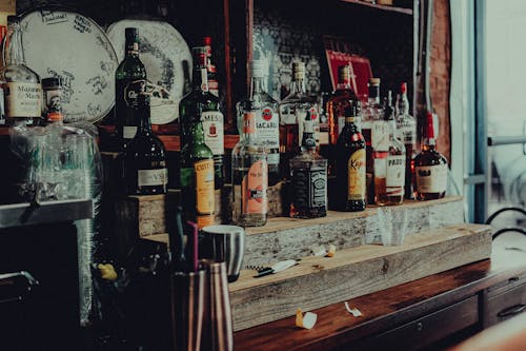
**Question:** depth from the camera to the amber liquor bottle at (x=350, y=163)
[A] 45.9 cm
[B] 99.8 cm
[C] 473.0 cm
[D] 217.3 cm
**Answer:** [D] 217.3 cm

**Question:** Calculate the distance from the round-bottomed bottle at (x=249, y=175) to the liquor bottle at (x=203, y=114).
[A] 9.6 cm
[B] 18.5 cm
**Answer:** [B] 18.5 cm

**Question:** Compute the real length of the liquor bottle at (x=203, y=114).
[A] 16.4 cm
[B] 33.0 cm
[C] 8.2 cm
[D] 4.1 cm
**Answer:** [B] 33.0 cm

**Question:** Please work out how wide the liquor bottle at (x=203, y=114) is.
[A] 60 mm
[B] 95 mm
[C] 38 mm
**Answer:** [B] 95 mm

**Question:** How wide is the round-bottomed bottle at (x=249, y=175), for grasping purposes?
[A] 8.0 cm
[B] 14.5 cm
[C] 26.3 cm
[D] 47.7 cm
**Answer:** [A] 8.0 cm

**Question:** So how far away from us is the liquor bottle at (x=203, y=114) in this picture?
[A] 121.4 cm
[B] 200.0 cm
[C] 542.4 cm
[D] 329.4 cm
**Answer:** [B] 200.0 cm

